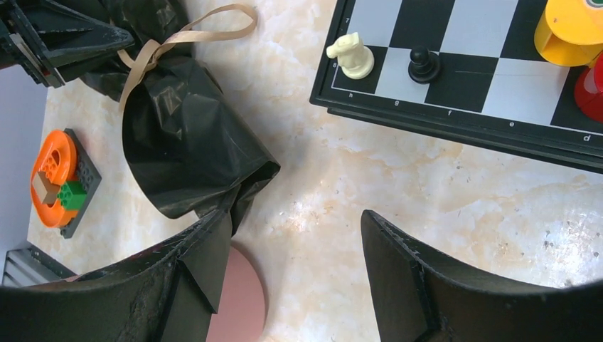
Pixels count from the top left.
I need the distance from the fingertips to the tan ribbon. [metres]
That's about 0.248 m.
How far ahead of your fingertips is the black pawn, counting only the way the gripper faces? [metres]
Looks like 0.099 m.
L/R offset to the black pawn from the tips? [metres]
0.084 m to the right, more or less.
